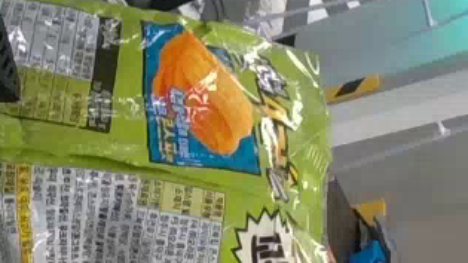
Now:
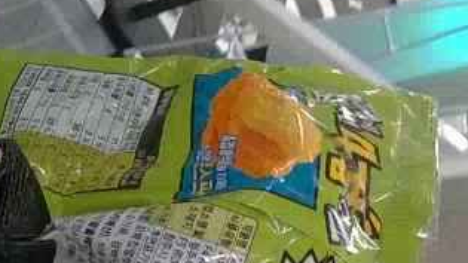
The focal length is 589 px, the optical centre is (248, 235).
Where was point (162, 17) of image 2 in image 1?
[184, 9]
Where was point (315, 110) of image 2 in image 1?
moved
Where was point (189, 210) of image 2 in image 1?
moved
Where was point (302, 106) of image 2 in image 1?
moved
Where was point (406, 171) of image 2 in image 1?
moved
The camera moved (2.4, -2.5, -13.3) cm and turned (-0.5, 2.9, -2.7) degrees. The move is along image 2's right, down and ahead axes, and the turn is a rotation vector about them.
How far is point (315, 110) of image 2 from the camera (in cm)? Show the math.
Match in image 1: it moved, so can't triangulate
Depth ~ 20.0 cm
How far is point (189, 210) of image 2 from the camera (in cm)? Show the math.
Match in image 1: it moved, so can't triangulate
Depth ~ 17.0 cm
